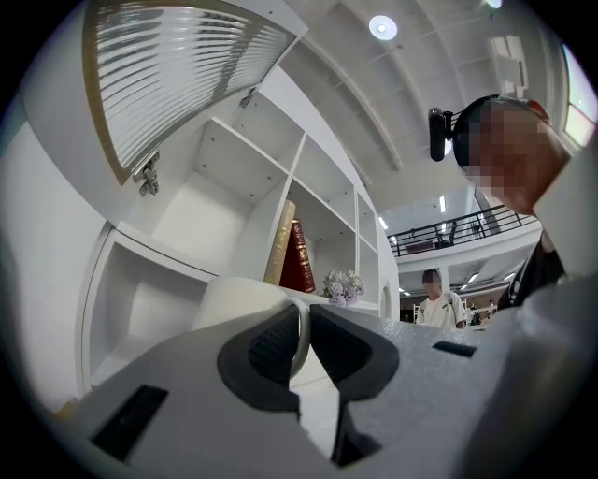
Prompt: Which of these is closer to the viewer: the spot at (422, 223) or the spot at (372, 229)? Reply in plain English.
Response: Looks like the spot at (372, 229).

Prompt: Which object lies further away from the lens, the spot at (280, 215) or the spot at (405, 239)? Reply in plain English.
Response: The spot at (405, 239).

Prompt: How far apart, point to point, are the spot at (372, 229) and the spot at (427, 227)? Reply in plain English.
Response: Straight line: 4.07 m.

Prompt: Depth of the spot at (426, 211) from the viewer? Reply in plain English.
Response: Maybe 4.01 m.

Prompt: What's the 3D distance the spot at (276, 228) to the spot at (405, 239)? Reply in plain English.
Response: Somewhere around 4.76 m.

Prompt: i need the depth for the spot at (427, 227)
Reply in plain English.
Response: Its depth is about 3.30 m.

